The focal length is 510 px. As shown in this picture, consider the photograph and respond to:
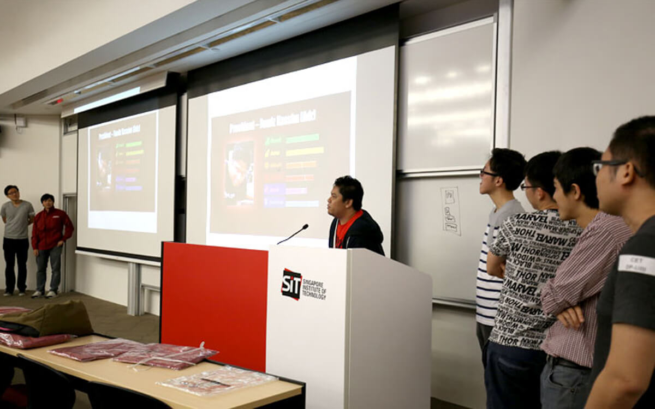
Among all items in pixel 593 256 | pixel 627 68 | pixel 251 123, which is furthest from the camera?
pixel 251 123

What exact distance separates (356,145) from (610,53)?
1.80 metres

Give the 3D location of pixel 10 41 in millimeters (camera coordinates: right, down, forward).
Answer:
(-4110, -2117, 6543)

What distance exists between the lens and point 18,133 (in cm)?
843

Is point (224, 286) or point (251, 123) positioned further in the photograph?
point (251, 123)

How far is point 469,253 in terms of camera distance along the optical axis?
3.40 m

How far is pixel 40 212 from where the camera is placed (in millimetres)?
7512

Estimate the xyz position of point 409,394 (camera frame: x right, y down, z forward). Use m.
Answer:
(0.36, 0.83, 2.20)

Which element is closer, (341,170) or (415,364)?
(415,364)

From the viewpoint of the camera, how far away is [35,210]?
8.52 m

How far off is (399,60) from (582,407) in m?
2.94

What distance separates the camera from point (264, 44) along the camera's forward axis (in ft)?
15.5

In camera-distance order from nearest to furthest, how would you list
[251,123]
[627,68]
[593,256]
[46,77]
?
[593,256]
[627,68]
[251,123]
[46,77]

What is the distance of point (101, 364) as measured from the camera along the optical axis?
6.34 feet

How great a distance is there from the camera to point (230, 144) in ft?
16.8

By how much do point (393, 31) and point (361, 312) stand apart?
8.08 ft

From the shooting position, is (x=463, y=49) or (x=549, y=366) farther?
(x=463, y=49)

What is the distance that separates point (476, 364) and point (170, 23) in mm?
3657

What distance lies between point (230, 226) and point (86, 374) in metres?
3.32

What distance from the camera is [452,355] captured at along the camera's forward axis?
11.5ft

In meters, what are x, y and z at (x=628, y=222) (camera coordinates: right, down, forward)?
(0.63, 0.04, 1.05)

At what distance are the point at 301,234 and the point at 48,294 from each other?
5.31 meters

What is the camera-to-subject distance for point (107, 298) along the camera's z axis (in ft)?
24.5
